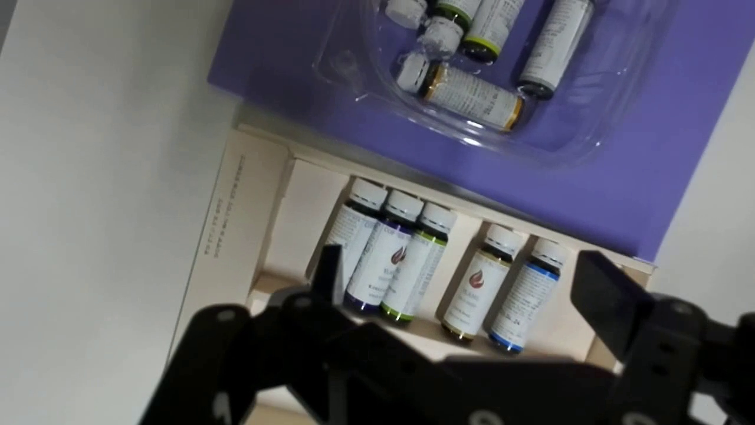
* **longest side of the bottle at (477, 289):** 8 centimeters.
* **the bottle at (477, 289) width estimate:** 2 centimeters.
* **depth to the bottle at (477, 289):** 28 centimeters.
